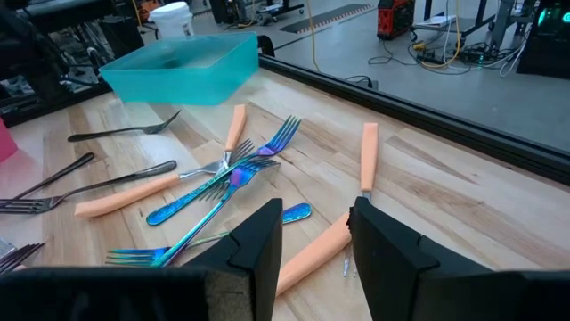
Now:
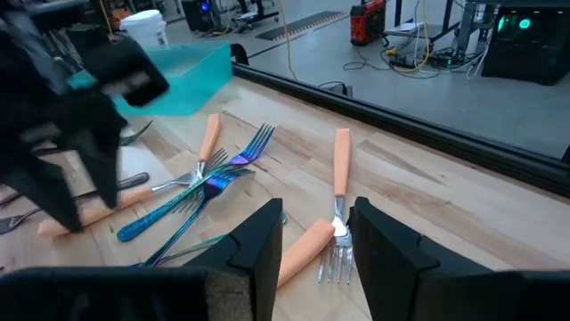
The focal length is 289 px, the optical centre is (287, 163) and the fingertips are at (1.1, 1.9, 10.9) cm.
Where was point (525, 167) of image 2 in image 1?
[567, 169]
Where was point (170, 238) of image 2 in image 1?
[197, 225]
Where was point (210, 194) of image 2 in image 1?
[236, 184]
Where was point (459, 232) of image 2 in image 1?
[492, 233]
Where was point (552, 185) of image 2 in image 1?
out of view
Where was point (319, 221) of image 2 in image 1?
[344, 215]
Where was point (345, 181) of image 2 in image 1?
[372, 176]
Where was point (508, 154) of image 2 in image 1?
[549, 155]
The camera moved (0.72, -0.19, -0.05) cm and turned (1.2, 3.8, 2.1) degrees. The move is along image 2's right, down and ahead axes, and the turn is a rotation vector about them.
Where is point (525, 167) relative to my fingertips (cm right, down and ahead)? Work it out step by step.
Same point in image 1: (567, 169)
Lens distortion: small
Without the rotation = (567, 169) rotated by (-1.2, -3.8, -2.1) degrees = (532, 165)
Parallax in x = 532 - 525 = 7 px, too small to triangulate
Depth ≈ 26.4 cm
Right of the camera ≈ 21.9 cm
Down from the camera ≈ 0.3 cm
From the fingertips = (right, down, depth) - fingertips = (21.9, 0.3, 26.4) - (1.1, 1.9, 10.9) = (20.8, -1.6, 15.5) cm
Between the fingers? no
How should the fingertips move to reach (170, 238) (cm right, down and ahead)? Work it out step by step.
Same point in image 1: (197, 225)
Lens distortion: small
Without the rotation = (197, 225) rotated by (-1.2, -3.8, -2.1) degrees = (178, 237)
Parallax in x = 178 - 170 = 8 px, too small to triangulate
Depth ≈ 26.4 cm
Right of the camera = (x - centre x) × depth / focal length = (170 - 287) × 26.4 / 289 = -10.7 cm
Down from the camera = (y - centre y) × depth / focal length = (238 - 163) × 26.4 / 289 = 6.9 cm
From the fingertips = (right, down, depth) - fingertips = (-10.7, 6.9, 26.4) - (1.1, 1.9, 10.9) = (-11.8, 5.0, 15.5) cm
Between the fingers? no
